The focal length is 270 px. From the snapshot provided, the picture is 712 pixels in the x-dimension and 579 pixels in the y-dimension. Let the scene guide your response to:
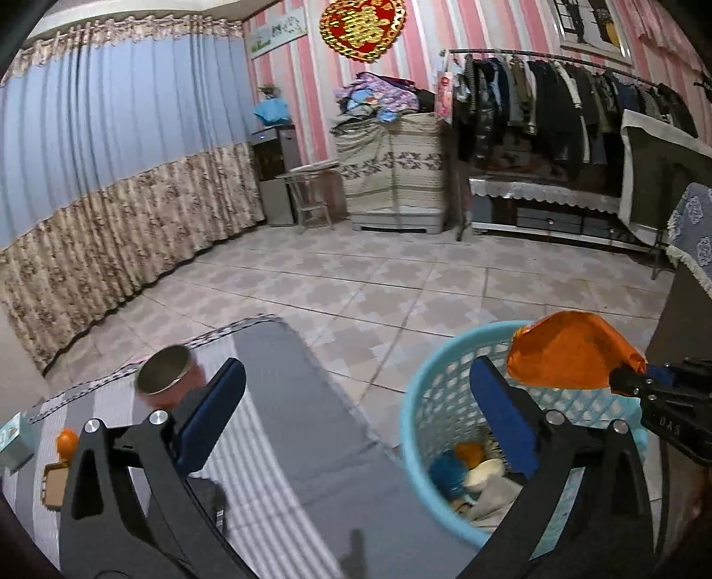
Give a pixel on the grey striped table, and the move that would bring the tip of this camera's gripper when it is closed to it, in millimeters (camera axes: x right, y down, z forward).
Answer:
(284, 428), offset (-67, 103, 99)

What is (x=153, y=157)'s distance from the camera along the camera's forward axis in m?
1.71

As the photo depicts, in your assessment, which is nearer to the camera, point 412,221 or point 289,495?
point 289,495

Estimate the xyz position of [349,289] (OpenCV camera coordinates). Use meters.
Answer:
(-0.030, 0.030, 1.426)

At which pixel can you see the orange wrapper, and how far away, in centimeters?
(565,356), 16.7 centimeters

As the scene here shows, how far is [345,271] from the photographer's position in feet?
5.25

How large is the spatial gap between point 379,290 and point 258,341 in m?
1.06

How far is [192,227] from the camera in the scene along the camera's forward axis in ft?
7.33

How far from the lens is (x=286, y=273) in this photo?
1.71m

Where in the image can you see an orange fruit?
(66, 441)

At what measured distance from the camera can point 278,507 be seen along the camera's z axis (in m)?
0.16

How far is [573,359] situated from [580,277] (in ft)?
4.83

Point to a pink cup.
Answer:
(168, 378)

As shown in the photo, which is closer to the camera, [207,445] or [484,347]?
[207,445]

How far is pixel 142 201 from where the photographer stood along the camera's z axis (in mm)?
1728

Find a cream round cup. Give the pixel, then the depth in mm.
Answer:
(483,472), 255 mm

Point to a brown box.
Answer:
(55,483)

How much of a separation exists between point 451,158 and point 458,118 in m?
0.32

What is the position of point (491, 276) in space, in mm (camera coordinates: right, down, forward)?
(711, -37, 1324)

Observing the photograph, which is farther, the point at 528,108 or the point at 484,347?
the point at 528,108

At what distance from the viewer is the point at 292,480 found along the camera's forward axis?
0.591 feet

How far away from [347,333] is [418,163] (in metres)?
1.28

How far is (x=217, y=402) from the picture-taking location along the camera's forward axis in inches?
3.15
